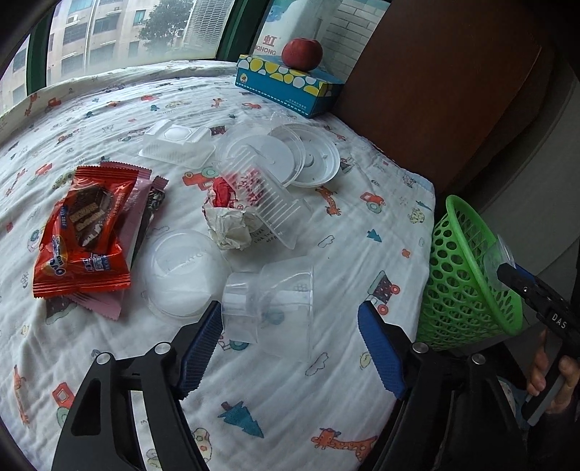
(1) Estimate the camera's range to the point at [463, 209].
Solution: 33 centimeters from the camera.
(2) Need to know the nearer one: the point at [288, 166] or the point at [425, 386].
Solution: Looks like the point at [425, 386].
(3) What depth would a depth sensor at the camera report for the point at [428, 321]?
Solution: Approximately 28 centimeters.
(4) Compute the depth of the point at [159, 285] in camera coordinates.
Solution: Looks like 14 centimeters.
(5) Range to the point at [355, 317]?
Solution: The point at [355, 317] sits about 17 centimeters away.
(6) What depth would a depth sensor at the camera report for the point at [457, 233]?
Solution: It's 22 centimeters away.
